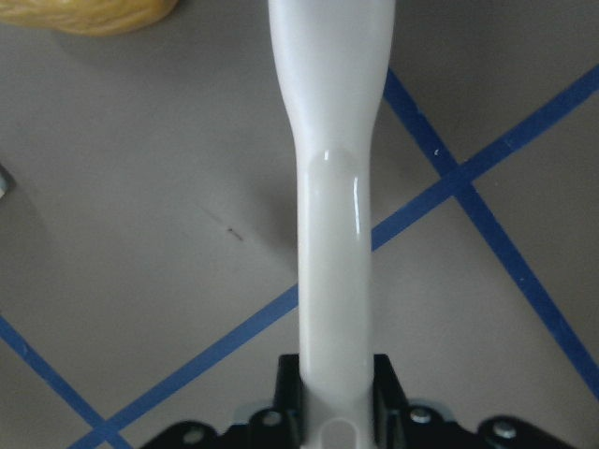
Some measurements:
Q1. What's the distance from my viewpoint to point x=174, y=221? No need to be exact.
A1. 9 inches

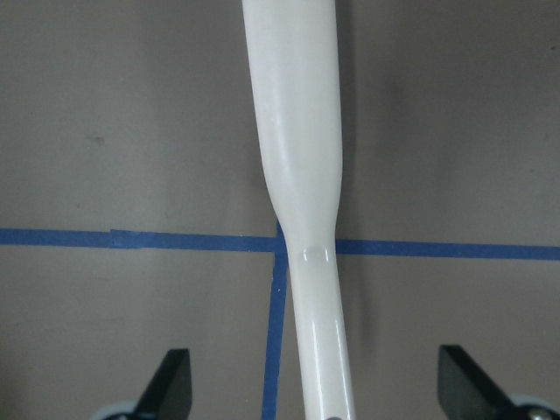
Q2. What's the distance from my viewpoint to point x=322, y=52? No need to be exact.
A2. 7 inches

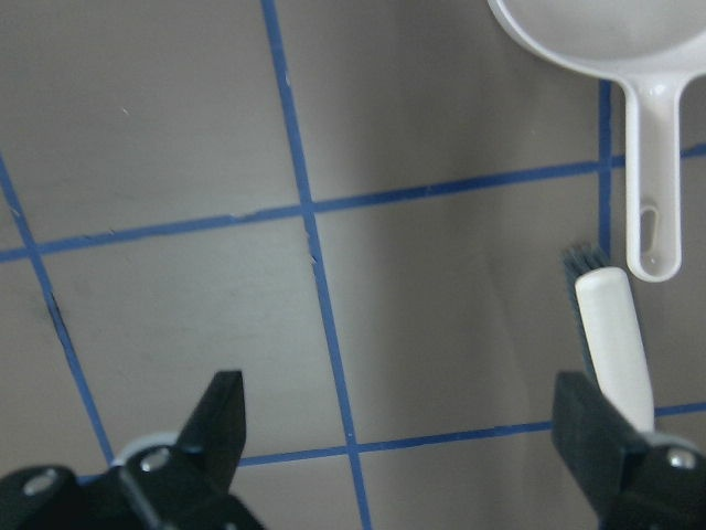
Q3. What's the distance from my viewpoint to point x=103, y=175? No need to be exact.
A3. 16 inches

